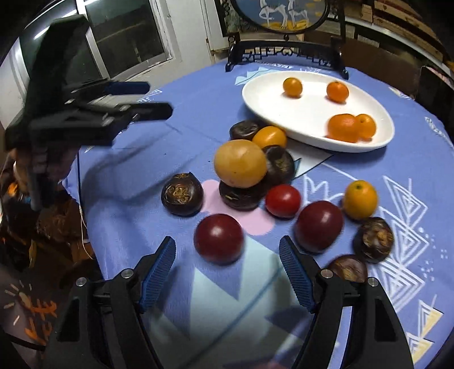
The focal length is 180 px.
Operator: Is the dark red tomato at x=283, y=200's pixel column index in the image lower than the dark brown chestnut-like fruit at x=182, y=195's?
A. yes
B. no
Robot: B
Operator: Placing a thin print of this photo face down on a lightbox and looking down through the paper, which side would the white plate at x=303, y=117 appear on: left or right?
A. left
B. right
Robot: A
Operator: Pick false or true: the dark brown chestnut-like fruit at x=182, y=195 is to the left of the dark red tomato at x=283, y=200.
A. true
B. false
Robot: A
